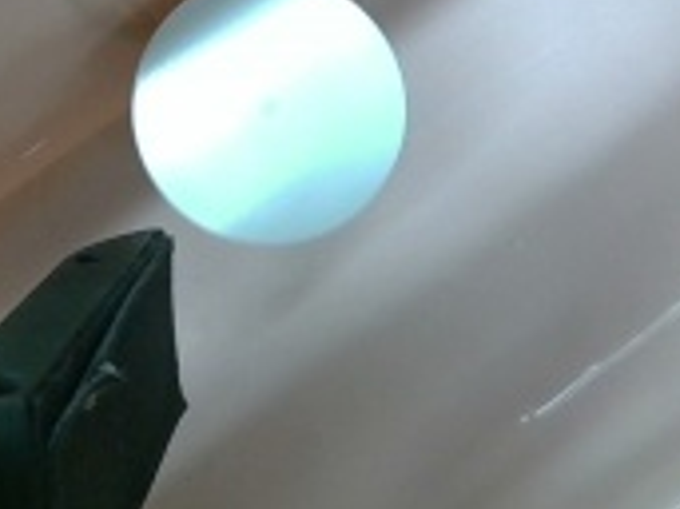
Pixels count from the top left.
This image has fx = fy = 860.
Estimate how far from the lens the pale round ball @ (272,141) is.
(a) 4.5 cm (b) 2.6 cm (c) 12.8 cm (d) 7.6 cm
(c)
How far into the scene is the point at (598,109), counting from the camera?
(a) 2.0 cm (b) 8.8 cm (c) 18.6 cm (d) 4.2 cm
(c)
Estimate, in the real 3D scene, the distance from the box floor @ (642,153) to the pale round ball @ (272,141).
(a) 2.5 cm (b) 5.0 cm (c) 1.3 cm (d) 9.7 cm
(d)
I'd like to know the distance between the point at (483,157) and the point at (666,81).
(a) 4.4 cm (b) 23.2 cm (c) 7.7 cm (d) 13.4 cm
(a)
Camera-to-box floor @ (642,153) range?
(a) 8.7 cm (b) 18.8 cm
(b)
Camera-to-point at (666,81) range?
(a) 10.6 cm (b) 18.7 cm
(b)
camera to the point at (459,355) distance pls
(a) 29.2 cm (b) 45.0 cm (c) 18.9 cm
(c)
Depth of the point at (435,272) from the viewer?
(a) 36.0 cm (b) 69.4 cm (c) 133.7 cm (d) 18.7 cm
(d)
